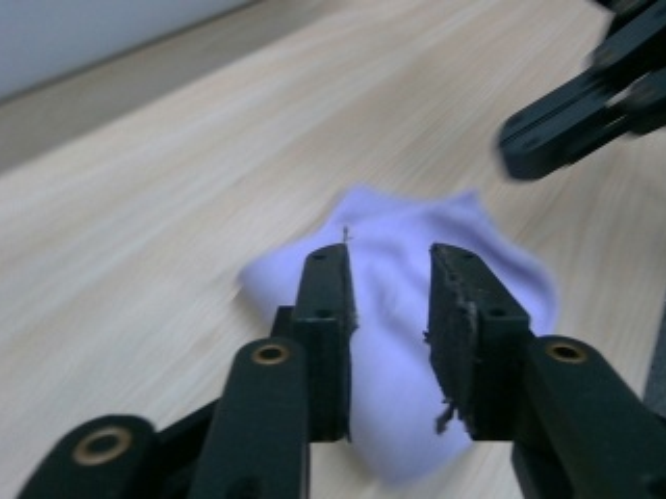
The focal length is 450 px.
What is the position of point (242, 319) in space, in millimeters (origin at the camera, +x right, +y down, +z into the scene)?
(-32, 25, 160)

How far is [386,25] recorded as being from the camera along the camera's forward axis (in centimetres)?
30.2

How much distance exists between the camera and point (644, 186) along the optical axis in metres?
0.28

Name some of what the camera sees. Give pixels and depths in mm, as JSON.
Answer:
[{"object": "cloth", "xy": [402, 221], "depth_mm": 184}]

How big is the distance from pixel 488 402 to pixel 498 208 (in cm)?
17.9

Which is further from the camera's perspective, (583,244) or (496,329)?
(583,244)

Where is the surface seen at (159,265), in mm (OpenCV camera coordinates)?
(-62, 6, 163)

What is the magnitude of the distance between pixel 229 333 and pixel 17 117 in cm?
12.3

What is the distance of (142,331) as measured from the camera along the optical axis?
14.9 centimetres

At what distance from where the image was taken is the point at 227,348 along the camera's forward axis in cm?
15.3

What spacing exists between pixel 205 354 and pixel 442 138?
0.570 feet

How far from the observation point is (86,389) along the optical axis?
13.5 cm

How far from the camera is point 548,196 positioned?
0.810ft

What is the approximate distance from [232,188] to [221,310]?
0.186 feet

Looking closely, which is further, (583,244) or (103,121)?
(583,244)

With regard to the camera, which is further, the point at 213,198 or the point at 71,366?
the point at 213,198

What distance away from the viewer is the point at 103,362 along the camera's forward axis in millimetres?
140

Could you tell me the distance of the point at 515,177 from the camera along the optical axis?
158 millimetres
